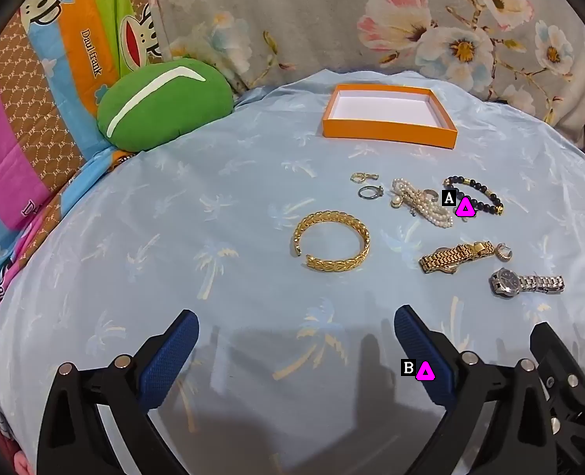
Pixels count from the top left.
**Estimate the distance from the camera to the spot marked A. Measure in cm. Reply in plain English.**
From the lens, the spot marked A is about 19.1 cm away.

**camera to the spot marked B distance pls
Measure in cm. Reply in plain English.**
The spot marked B appears at a camera distance of 7.3 cm.

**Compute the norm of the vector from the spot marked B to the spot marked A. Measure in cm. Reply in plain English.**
The segment joining the spot marked B and the spot marked A has a length of 18.7 cm.

